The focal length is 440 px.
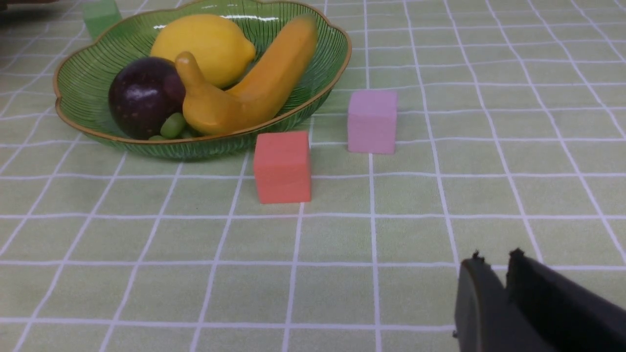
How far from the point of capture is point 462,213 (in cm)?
28.3

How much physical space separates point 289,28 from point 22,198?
0.262 metres

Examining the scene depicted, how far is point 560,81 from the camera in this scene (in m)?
0.384

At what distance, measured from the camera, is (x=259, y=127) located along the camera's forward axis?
32.5 centimetres

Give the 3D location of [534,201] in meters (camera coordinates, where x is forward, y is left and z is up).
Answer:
(0.285, -0.135, -0.011)

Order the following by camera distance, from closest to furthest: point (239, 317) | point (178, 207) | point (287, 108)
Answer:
point (239, 317), point (178, 207), point (287, 108)

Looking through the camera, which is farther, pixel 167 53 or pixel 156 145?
pixel 167 53

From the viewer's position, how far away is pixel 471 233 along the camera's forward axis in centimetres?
27.0

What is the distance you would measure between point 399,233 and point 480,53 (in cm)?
25.0

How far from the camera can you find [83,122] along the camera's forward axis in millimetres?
362

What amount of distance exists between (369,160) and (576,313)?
0.248 metres

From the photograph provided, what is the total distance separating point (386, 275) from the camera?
253 millimetres

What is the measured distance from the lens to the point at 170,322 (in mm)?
241

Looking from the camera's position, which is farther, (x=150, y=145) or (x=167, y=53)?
(x=167, y=53)

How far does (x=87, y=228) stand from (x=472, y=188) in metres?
0.261

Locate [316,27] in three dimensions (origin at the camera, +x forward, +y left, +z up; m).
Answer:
(0.418, 0.006, 0.148)

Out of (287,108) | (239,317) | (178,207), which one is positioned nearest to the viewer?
(239,317)

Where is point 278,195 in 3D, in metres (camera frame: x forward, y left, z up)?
(0.295, 0.029, -0.007)

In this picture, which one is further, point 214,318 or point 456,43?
point 456,43

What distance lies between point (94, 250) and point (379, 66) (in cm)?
29.8

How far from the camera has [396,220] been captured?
0.283 metres

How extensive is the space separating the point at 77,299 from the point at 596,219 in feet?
1.015

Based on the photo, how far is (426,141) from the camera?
34.1 cm
